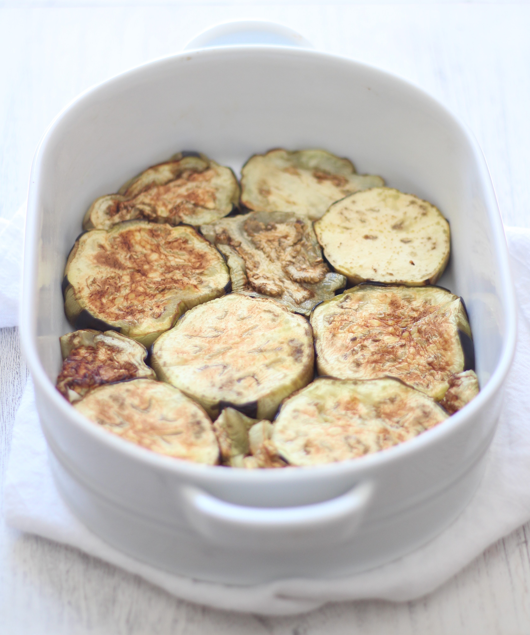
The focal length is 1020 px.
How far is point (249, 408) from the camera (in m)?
0.44
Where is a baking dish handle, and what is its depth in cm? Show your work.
Location: (276, 520)
Endpoints: (188, 520), (360, 520)
Apparent size = 360 − 188 = 172 px
Actual size ≈ 6.3 cm
Depth = focal length × actual size ÷ apparent size = 1020 × 6.3 ÷ 172 = 37.4 cm
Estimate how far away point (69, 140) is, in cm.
51.9
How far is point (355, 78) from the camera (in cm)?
55.0
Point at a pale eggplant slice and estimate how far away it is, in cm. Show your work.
Location: (351, 419)
Endpoints: (272, 433), (438, 405)
Apparent size = √((438 − 272)² + (433 − 405)²) = 168 px
Actual size ≈ 7.2 cm
Depth = focal length × actual size ÷ apparent size = 1020 × 7.2 ÷ 168 = 43.7 cm
